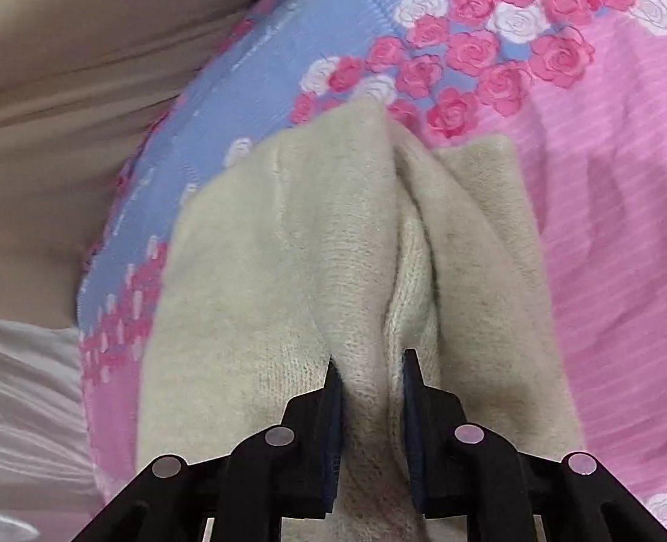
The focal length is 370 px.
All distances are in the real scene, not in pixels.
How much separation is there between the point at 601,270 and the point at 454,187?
64mm

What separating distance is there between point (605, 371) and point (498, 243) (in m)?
0.062

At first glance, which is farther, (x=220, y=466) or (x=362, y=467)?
(x=362, y=467)

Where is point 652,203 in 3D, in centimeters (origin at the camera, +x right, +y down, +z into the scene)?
(11.6, -2.6, 9.7)

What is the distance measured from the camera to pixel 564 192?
0.121 m

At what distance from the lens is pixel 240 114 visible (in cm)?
29.7

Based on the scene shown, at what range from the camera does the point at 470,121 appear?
0.502 ft

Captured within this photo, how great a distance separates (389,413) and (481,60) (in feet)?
0.550

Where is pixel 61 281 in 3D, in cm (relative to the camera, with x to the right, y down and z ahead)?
(-67.7, 2.5, 73.6)

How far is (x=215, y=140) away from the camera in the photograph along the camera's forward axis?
0.320 metres

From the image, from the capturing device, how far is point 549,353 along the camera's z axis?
10.5cm

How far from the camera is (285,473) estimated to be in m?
0.069

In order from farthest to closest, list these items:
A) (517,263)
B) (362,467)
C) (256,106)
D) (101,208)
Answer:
1. (101,208)
2. (256,106)
3. (517,263)
4. (362,467)

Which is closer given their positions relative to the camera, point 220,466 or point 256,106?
point 220,466

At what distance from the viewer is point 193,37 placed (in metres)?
0.376

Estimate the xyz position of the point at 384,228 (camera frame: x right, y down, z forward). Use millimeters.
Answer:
(17, -14, 122)

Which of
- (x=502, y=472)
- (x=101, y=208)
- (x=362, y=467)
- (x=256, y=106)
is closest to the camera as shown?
(x=502, y=472)

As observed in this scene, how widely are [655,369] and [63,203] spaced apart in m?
0.836

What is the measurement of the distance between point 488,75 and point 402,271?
113 mm

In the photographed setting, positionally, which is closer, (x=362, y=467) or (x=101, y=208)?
(x=362, y=467)

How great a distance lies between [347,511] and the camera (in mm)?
89

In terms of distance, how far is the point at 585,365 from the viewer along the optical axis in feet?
0.346

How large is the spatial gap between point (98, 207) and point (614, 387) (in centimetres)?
81.7
